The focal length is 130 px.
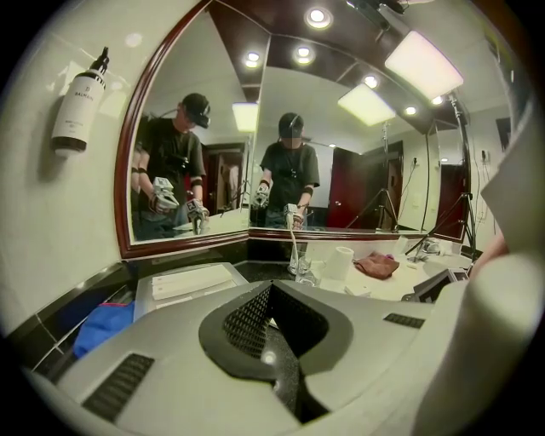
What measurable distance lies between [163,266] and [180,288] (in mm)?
96

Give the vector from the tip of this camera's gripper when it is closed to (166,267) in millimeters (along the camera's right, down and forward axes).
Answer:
(-281, 86, 161)

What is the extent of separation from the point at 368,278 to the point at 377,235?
26.3 cm

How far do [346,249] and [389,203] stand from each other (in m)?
0.779

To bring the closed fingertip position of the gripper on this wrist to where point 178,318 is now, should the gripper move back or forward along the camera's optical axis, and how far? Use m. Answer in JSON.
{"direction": "back", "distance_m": 0.064}

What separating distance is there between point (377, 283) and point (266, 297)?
19.71 inches

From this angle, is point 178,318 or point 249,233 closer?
point 178,318

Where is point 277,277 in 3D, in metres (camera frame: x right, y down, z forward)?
(0.024, 0.206, 0.400)

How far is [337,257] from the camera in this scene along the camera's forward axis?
0.396m

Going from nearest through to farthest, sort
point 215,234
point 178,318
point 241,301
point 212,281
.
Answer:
point 178,318 → point 241,301 → point 212,281 → point 215,234

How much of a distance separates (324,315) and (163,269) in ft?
1.260

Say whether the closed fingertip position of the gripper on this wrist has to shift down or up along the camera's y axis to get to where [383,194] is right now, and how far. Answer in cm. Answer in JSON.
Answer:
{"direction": "up", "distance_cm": 22.2}

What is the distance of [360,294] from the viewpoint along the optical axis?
0.290 meters

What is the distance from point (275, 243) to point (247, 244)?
10.6cm

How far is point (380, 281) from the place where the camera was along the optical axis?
35.9 cm

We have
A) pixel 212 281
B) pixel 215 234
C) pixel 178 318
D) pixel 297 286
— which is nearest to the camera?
pixel 178 318

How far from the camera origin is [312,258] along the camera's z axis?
507mm

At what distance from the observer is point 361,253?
20.72 inches

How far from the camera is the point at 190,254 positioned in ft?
1.052

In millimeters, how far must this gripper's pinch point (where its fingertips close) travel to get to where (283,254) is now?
397

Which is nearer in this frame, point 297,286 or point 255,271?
point 297,286

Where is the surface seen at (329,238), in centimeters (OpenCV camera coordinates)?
(24.8, 9.8, 49.8)

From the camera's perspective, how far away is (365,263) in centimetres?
45.1

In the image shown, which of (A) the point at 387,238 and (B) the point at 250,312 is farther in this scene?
(A) the point at 387,238

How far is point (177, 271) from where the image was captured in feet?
0.921

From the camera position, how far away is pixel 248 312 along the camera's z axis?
7.0 centimetres

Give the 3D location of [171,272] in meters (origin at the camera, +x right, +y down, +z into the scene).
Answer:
(-0.257, 0.149, 0.271)
